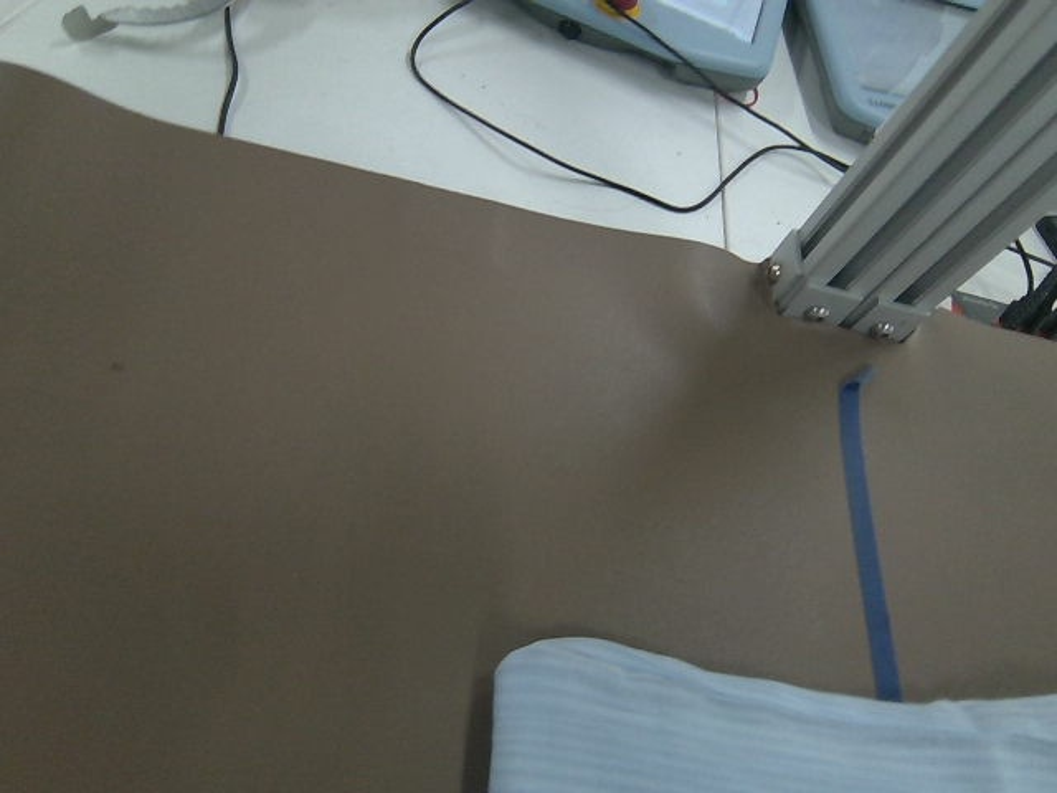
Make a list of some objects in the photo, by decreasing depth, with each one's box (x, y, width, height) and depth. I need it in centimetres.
1. gray plastic case: [796, 0, 177, 142]; 62.5 cm
2. gray plastic case: [519, 0, 269, 93]; 56.9 cm
3. blue tape strip: [839, 367, 63, 335]; 26.9 cm
4. white cloth: [491, 639, 566, 154]; 23.1 cm

